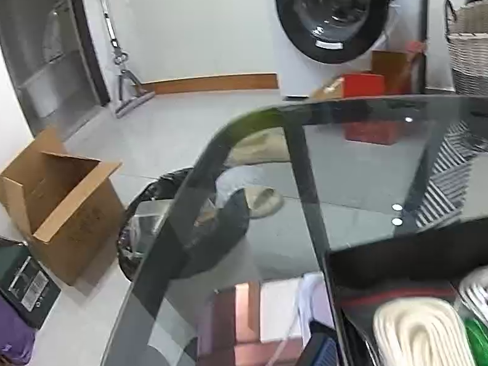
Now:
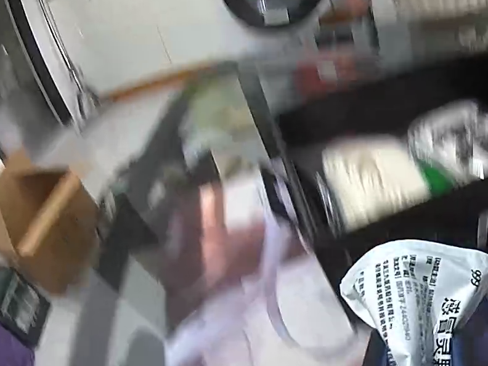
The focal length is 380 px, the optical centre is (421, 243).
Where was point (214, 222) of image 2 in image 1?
[248, 325]
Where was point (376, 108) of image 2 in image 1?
[433, 257]
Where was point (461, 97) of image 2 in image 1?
out of view
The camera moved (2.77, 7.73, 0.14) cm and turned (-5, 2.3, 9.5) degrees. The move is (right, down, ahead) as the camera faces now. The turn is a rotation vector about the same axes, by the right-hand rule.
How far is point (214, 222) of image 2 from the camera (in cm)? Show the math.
In image 1: (248, 325)
Lens distortion: too large to triangulate
Depth ≈ 25.2 cm
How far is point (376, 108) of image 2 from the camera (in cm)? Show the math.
In image 1: (433, 257)
Lens distortion: too large to triangulate
Depth ≈ 24.0 cm
